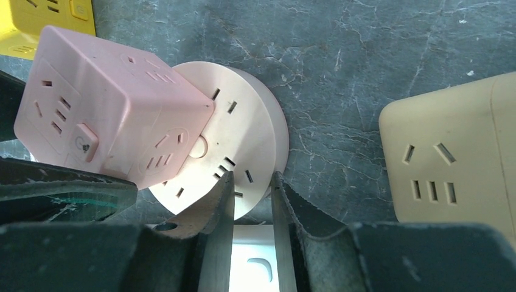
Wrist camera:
(1) Along the gripper's pointing direction, how far is the fingertip plane from the round socket @ (249, 128)? No need to be exact.
Solution: 0.02 m ahead.
(2) Tell me the sideways offset of the beige socket @ (456, 157) relative to the end effector. No need to be exact.
Solution: Close to 0.07 m to the right.
(3) Hey, is the cube @ (109, 115) within 0.042 m of your fingertips right now?
Solution: no
